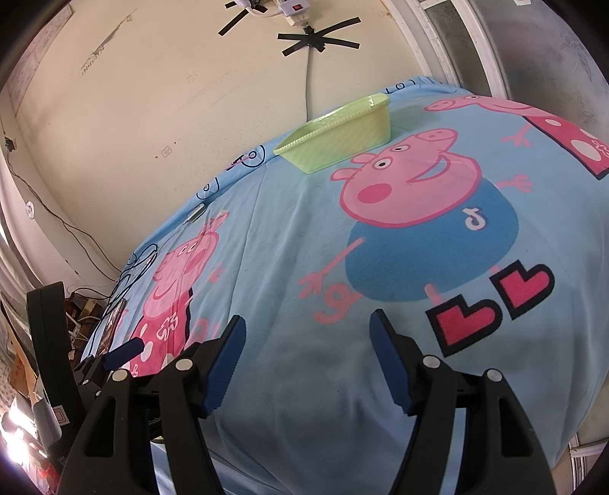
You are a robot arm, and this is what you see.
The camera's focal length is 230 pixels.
(1) Depth of the point at column 205, row 390 from the viewer? [inches]
Solution: ~2.6 in
(2) Depth of the point at column 350, row 344 from the viewer? [inches]
Solution: ~4.7 in
(3) Depth of the point at column 173, row 310 from the viewer? [inches]
Solution: ~9.7 in
(4) Depth of the point at column 356, row 169 from the viewer? [inches]
Solution: ~9.7 in
